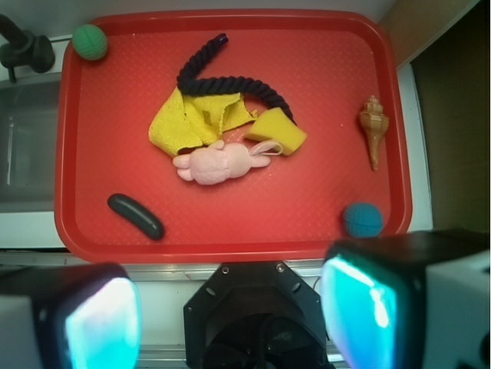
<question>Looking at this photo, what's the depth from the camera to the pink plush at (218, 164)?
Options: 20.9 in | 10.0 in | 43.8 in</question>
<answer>10.0 in</answer>
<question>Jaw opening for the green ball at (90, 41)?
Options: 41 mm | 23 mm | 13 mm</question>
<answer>41 mm</answer>
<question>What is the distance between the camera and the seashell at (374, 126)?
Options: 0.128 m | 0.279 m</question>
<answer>0.279 m</answer>
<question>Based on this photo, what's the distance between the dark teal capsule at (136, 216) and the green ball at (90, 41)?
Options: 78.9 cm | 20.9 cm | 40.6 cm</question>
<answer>20.9 cm</answer>
